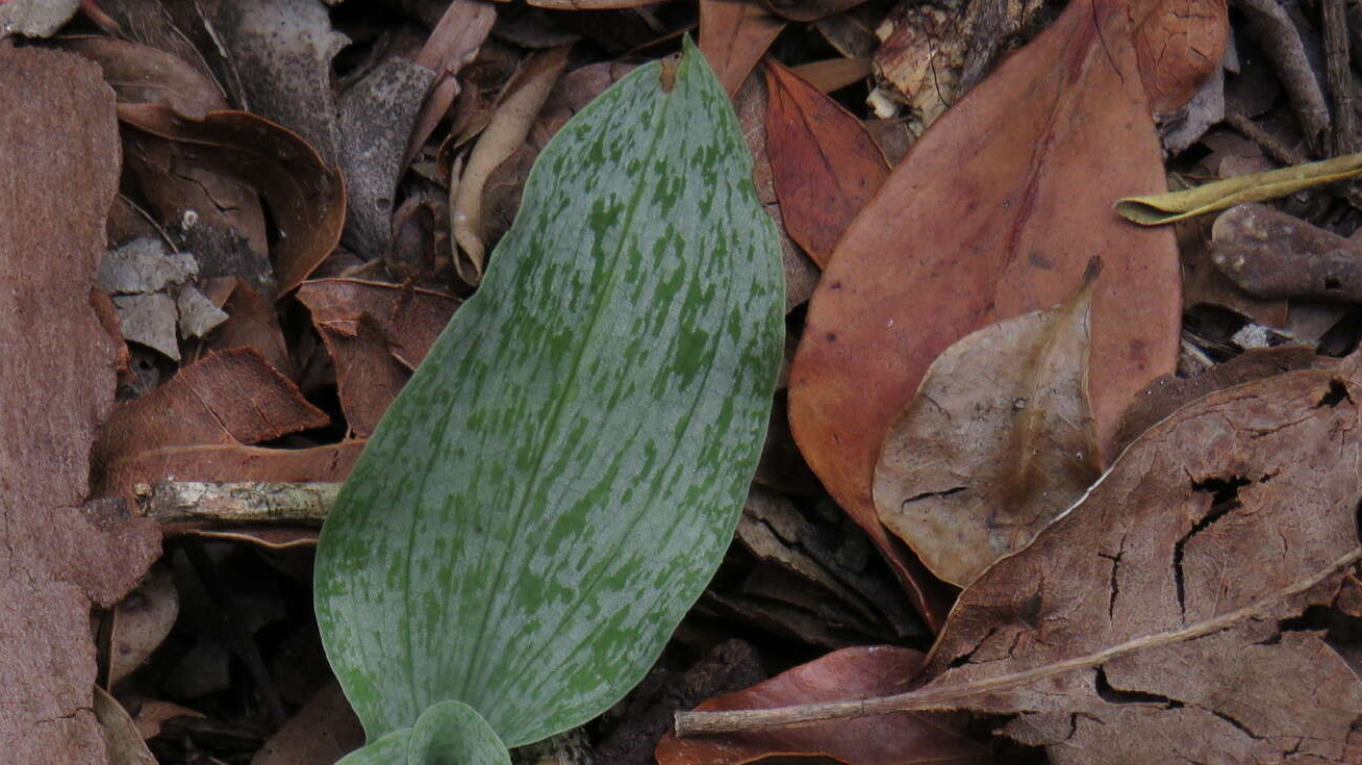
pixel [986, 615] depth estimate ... 0.26 meters
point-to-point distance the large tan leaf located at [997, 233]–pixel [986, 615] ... 0.06 meters
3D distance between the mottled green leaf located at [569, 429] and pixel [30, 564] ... 0.08 meters
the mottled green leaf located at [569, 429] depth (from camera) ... 0.26 meters
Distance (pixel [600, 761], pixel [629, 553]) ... 0.03 meters
